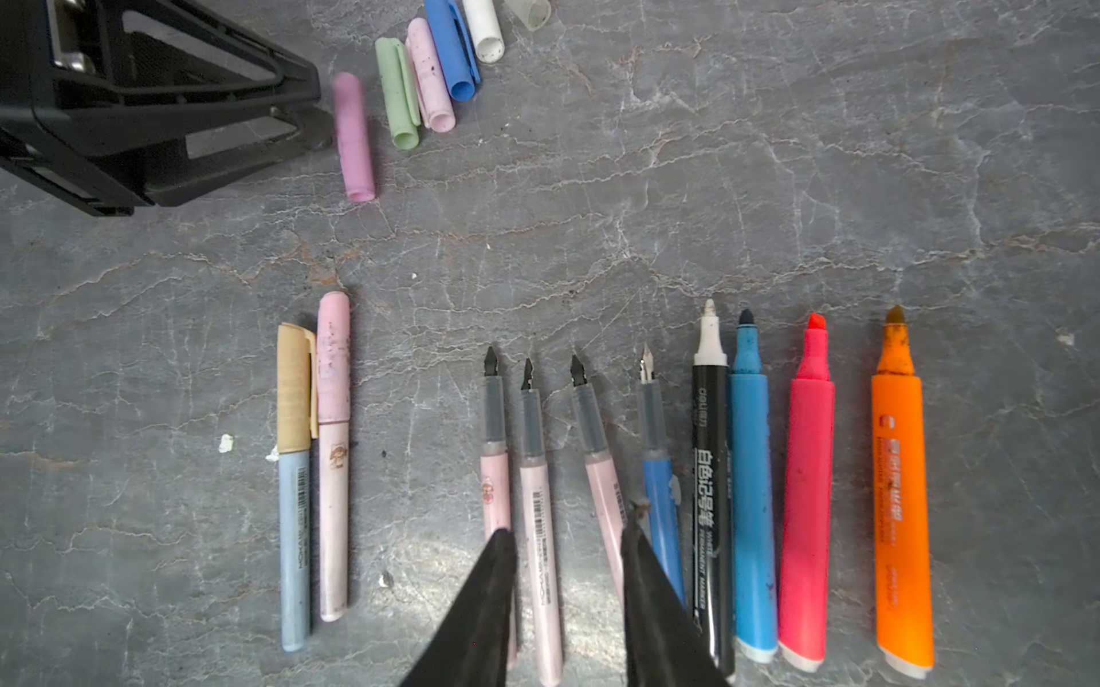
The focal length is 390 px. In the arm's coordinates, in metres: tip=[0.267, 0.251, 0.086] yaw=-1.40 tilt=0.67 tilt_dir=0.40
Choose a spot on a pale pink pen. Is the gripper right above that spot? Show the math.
Pale pink pen: at (539, 522)
Spot straight below the gripper: (589, 497)
Offset right in the image: about -0.020 m
Offset up in the image: about -0.010 m
Image right, in the arm's axes = (cos(yaw), sin(yaw)) = (cos(-1.40), sin(-1.40)) = (0.170, -0.985)
Image up, in the arm's axes = (-sin(yaw), cos(yaw)) = (0.985, 0.170)
Move = offset right * image right + offset up * image up = -0.020 * (0.170, -0.985) + (-0.010) * (0.985, 0.170) = (-0.013, 0.018) m
Target = tip + move = (0.267, 0.251) + (-0.013, 0.018) = (0.254, 0.269) m
Distance to move = sqrt((-0.013)^2 + 0.018^2) = 0.022 m
Lined up (within 0.02 m)? 0.022 >= 0.02, so no
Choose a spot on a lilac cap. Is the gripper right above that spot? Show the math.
Lilac cap: at (354, 136)
Spot straight below the gripper: (589, 497)
Offset right in the image: about -0.120 m
Offset up in the image: about 0.162 m
Image right, in the arm's axes = (cos(yaw), sin(yaw)) = (cos(-1.40), sin(-1.40)) = (0.170, -0.985)
Image up, in the arm's axes = (-sin(yaw), cos(yaw)) = (0.985, 0.170)
Move = offset right * image right + offset up * image up = -0.120 * (0.170, -0.985) + 0.162 * (0.985, 0.170) = (0.139, 0.146) m
Target = tip + move = (0.267, 0.251) + (0.139, 0.146) = (0.406, 0.397) m
Distance to move = sqrt(0.139^2 + 0.146^2) = 0.202 m
Lined up (within 0.02 m)? 0.202 >= 0.02, so no
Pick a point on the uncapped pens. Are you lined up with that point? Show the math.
Uncapped pens: at (749, 476)
Spot straight below the gripper: (589, 497)
Offset right in the image: about 0.062 m
Offset up in the image: about 0.011 m
Image right, in the arm's axes = (cos(yaw), sin(yaw)) = (cos(-1.40), sin(-1.40)) = (0.170, -0.985)
Image up, in the arm's axes = (-sin(yaw), cos(yaw)) = (0.985, 0.170)
Move = offset right * image right + offset up * image up = 0.062 * (0.170, -0.985) + 0.011 * (0.985, 0.170) = (0.021, -0.059) m
Target = tip + move = (0.267, 0.251) + (0.021, -0.059) = (0.288, 0.192) m
Distance to move = sqrt(0.021^2 + (-0.059)^2) = 0.063 m
Lined up (within 0.02 m)? 0.063 >= 0.02, so no
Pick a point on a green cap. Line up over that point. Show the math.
Green cap: at (397, 95)
Spot straight below the gripper: (589, 497)
Offset right in the image: about -0.096 m
Offset up in the image: about 0.179 m
Image right, in the arm's axes = (cos(yaw), sin(yaw)) = (cos(-1.40), sin(-1.40)) = (0.170, -0.985)
Image up, in the arm's axes = (-sin(yaw), cos(yaw)) = (0.985, 0.170)
Move = offset right * image right + offset up * image up = -0.096 * (0.170, -0.985) + 0.179 * (0.985, 0.170) = (0.160, 0.125) m
Target = tip + move = (0.267, 0.251) + (0.160, 0.125) = (0.427, 0.376) m
Distance to move = sqrt(0.160^2 + 0.125^2) = 0.203 m
Lined up to begin with (within 0.02 m)? 0.203 >= 0.02, so no
